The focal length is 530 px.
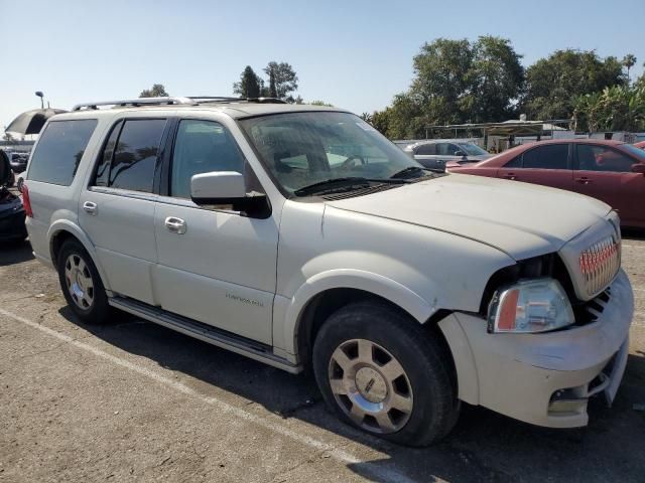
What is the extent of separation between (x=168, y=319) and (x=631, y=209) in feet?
22.1

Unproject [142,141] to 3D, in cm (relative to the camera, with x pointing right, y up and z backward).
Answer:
(-137, 76, -402)

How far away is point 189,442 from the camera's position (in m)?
2.96

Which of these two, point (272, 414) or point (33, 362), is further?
point (33, 362)

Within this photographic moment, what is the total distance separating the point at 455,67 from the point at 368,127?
218ft

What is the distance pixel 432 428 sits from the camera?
2598 mm

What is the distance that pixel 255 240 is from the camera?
3084 millimetres

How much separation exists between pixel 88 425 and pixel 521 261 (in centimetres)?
266

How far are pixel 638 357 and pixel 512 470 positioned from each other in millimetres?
1717

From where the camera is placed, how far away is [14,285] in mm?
6375

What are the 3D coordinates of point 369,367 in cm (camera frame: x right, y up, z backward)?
(25, -66, -276)

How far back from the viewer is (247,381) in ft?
12.0

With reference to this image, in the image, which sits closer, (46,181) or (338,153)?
(338,153)

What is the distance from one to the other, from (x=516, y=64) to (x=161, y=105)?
232ft

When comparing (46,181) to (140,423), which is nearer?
(140,423)

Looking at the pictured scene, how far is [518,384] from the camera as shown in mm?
2334

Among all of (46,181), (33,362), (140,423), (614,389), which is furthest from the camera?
(46,181)

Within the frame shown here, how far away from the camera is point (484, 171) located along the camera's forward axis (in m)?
8.73

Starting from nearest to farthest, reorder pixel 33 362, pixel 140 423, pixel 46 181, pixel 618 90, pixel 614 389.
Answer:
pixel 614 389
pixel 140 423
pixel 33 362
pixel 46 181
pixel 618 90

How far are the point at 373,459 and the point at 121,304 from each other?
8.19ft

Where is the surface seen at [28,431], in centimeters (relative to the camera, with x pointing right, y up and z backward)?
(-176, -114, -316)

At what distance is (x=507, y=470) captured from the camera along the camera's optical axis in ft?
8.52

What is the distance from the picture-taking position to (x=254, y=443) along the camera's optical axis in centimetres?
293
